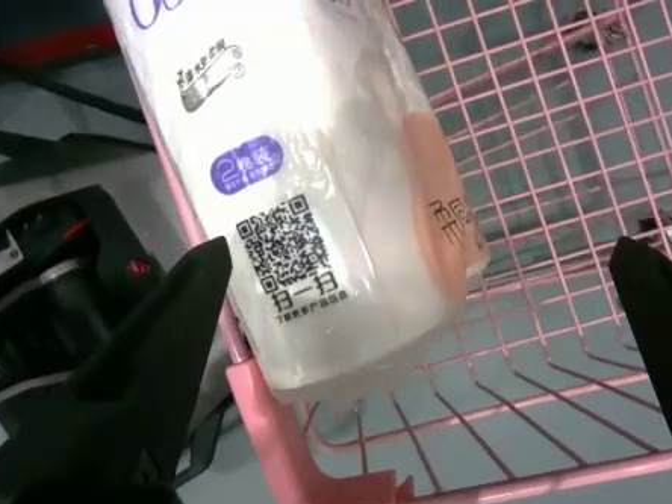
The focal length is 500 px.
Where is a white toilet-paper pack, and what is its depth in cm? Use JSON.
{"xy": [282, 96], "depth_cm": 17.2}
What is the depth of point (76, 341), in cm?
74.9
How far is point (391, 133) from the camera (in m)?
0.189
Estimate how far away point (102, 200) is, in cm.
68.7
